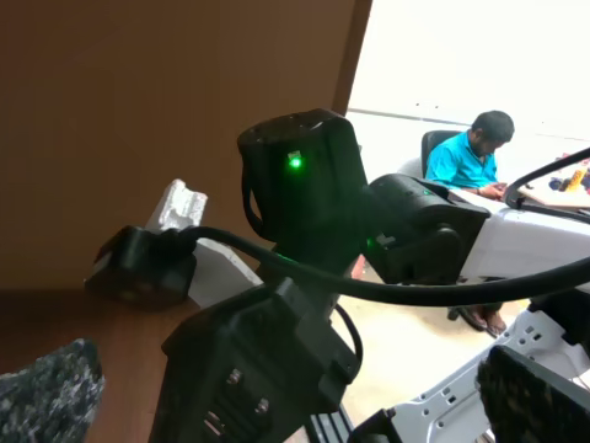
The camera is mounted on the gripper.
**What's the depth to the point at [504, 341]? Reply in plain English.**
40.9 centimetres, roughly.

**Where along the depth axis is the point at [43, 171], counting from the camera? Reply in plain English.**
I'd say 72.5 centimetres.

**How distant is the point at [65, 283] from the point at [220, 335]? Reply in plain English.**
Roughly 78.4 centimetres in a straight line.

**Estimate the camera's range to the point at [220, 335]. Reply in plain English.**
Approximately 18.5 centimetres.

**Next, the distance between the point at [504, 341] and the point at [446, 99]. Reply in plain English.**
Somewhere around 265.7 centimetres.

